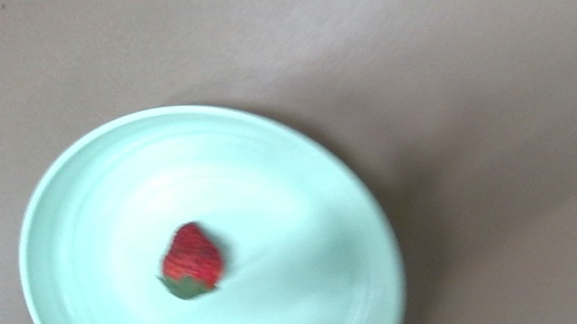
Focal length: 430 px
Of the mint-green plate at column 305, row 237 and the red strawberry at column 194, row 264, the more compact one in real life is the red strawberry.
If the robot picked up the mint-green plate at column 305, row 237, it would carry it to the red strawberry at column 194, row 264 by moving it to the left in the frame.
